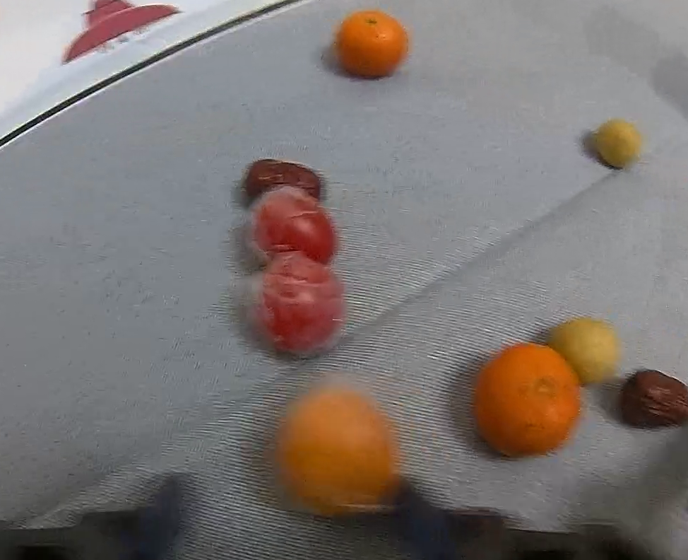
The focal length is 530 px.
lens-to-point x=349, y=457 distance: 13.9 centimetres
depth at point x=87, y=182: 22.7 centimetres
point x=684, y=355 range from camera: 18.6 centimetres
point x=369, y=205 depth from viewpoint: 21.9 centimetres
